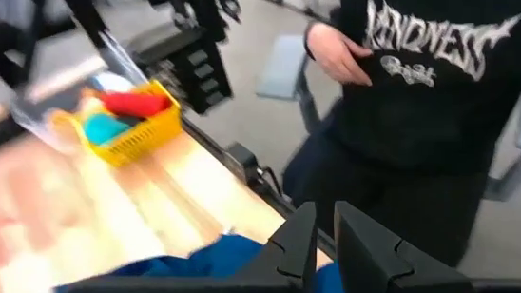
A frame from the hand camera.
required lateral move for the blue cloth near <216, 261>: Left
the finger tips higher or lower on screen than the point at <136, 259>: Higher
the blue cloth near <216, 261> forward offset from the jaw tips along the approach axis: 7.8 in
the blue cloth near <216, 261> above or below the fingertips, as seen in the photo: Below
